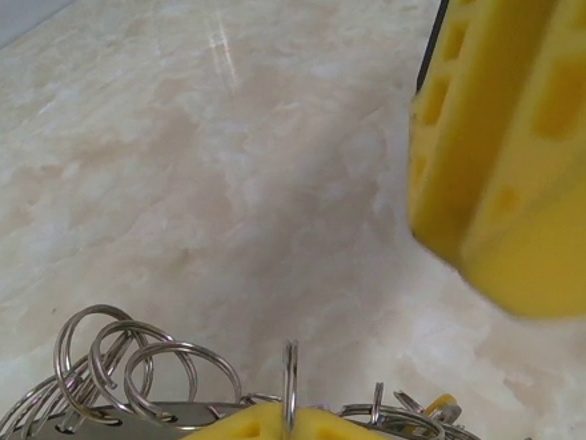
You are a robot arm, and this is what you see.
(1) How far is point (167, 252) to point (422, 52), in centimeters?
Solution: 25.0 centimeters.
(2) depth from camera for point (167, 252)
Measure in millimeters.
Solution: 305 millimeters.
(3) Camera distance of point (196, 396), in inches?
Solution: 9.5 inches.
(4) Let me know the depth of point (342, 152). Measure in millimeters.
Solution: 344 millimeters.
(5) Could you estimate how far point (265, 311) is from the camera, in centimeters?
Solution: 26.9 centimeters.
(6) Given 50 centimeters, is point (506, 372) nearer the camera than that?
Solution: Yes.
